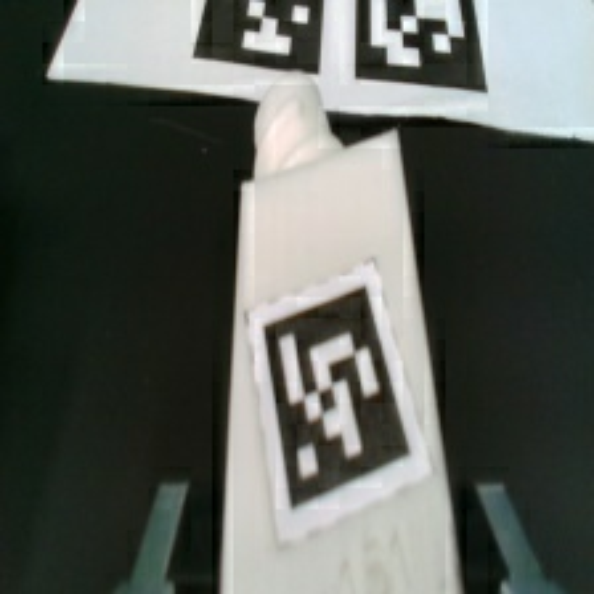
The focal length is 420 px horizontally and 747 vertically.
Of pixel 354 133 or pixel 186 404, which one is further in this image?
pixel 354 133

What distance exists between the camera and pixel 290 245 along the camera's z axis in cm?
6.8

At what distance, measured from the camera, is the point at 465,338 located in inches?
4.52

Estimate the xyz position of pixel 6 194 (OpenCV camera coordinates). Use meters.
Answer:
(-0.093, -0.017, 0.132)

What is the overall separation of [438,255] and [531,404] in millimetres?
33

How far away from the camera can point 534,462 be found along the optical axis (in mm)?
103

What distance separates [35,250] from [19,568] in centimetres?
5.4

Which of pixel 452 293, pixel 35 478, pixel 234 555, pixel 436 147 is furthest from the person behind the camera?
pixel 436 147

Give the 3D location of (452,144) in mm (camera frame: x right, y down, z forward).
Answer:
(51, -28, 142)

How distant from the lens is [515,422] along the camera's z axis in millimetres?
106

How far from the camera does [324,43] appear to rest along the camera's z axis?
161mm

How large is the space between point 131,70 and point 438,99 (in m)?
0.112

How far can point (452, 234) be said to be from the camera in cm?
12.8

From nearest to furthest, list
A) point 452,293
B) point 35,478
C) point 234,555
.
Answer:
point 234,555
point 35,478
point 452,293

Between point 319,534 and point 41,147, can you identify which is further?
point 41,147

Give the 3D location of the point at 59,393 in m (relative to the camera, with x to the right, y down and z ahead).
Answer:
(-0.062, 0.015, 0.108)

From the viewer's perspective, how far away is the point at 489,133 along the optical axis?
144 millimetres

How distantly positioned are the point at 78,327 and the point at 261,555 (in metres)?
0.078

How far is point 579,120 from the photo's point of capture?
147 mm

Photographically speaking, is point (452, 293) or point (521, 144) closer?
point (452, 293)

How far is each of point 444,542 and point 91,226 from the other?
11.2 centimetres

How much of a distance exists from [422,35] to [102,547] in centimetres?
14.5

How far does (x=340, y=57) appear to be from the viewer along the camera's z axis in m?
0.158
